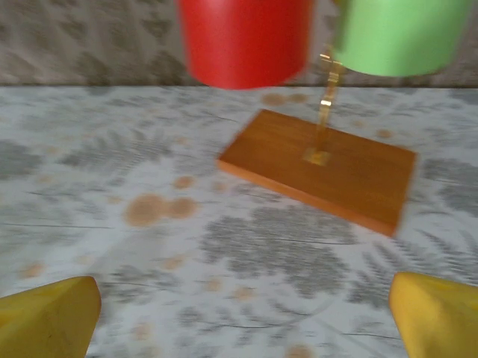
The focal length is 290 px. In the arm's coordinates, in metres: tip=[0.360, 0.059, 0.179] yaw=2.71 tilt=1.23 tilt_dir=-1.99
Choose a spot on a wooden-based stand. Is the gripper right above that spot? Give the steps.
Wooden-based stand: pixel (328, 168)
Going straight down, the gripper lands: below the image
Offset right in the image ≈ 0.096 m
Offset up in the image ≈ 0.205 m
Image right, in the arm's axes = (cos(yaw), sin(yaw)) = (cos(2.71), sin(2.71)) = (-0.908, 0.418)
Image up, in the arm's axes = (-sin(yaw), cos(yaw)) = (-0.418, -0.908)
Move = offset right × image right + offset up × image up = 0.096 × (-0.908, 0.418) + 0.205 × (-0.418, -0.908) = (-0.173, -0.146) m
New position = tip + move = (0.360, 0.059) + (-0.173, -0.146) = (0.187, -0.087) m
Length of the move = √((-0.173)² + (-0.146)²) = 0.226 m
Lined up (within 0.02 m)? 0.226 ≥ 0.02, so no
